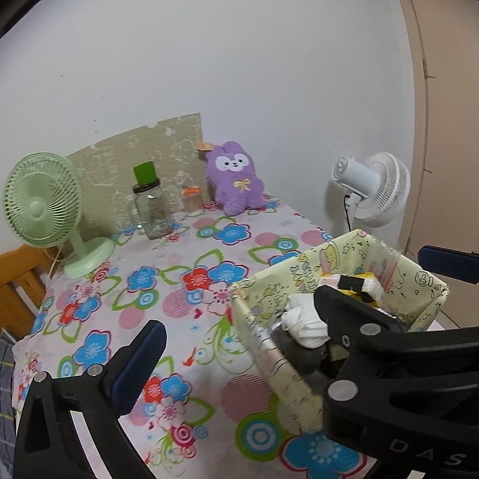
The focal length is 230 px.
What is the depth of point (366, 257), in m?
0.280
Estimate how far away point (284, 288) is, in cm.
25.4
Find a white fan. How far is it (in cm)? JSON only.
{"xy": [378, 183], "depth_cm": 67.2}
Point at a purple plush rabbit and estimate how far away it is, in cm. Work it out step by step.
Position in the image: (230, 167)
Opposite edges: (214, 186), (255, 170)
Apparent size = √((255 − 214)² + (186 − 170)²) = 44 px
Real size ≈ 11.7 cm
Distance from the camera = focal length × real size ÷ apparent size = 230 × 11.7 ÷ 44 = 61.2 cm
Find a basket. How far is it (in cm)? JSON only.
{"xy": [417, 295], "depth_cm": 21.9}
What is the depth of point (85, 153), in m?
0.439
